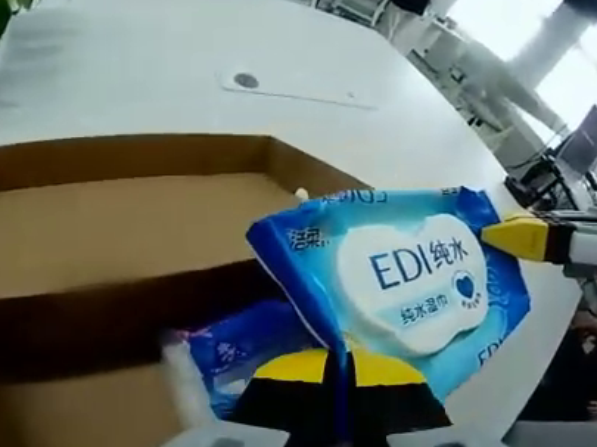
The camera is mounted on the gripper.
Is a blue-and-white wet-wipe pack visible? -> Yes
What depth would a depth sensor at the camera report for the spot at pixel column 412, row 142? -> Estimated at 544 millimeters.
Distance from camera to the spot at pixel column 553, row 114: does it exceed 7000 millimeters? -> No
